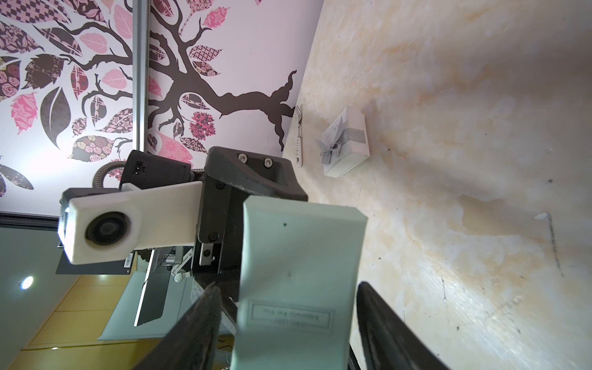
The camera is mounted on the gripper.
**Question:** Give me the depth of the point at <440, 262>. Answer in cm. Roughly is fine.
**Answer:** ~19 cm

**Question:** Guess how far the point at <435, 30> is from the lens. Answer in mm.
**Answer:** ~226 mm

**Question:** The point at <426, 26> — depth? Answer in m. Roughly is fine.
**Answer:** ~0.24 m

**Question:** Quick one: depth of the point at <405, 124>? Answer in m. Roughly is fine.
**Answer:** ~0.24 m

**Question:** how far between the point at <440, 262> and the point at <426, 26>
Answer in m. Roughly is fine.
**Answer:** ~0.24 m

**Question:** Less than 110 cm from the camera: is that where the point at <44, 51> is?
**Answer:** Yes

